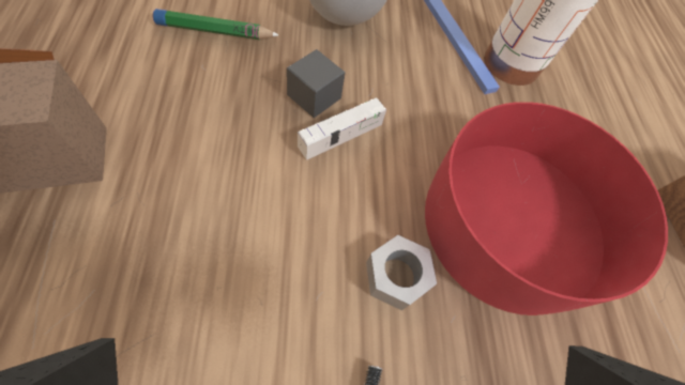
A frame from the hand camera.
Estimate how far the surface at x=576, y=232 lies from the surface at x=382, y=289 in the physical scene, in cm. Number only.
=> 13.0
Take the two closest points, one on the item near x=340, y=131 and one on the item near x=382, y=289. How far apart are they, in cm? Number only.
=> 7.4
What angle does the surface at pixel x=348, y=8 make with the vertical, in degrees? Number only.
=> 4
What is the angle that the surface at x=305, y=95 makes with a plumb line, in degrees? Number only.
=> 0
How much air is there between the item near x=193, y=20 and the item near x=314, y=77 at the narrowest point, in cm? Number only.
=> 4.4
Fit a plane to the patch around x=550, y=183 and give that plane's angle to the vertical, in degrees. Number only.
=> 90
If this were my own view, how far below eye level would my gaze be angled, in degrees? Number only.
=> 62
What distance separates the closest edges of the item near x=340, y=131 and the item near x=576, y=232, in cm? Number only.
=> 4.9
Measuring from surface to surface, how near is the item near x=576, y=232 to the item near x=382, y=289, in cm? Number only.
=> 0.9
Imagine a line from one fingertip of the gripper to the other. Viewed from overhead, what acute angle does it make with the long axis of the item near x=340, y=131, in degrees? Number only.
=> 33
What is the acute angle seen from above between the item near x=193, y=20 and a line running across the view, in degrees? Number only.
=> 5
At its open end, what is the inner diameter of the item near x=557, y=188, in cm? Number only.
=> 11.1
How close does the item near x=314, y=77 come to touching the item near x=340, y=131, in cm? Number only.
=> 1.5
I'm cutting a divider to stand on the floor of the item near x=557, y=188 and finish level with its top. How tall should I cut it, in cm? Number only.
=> 4.1
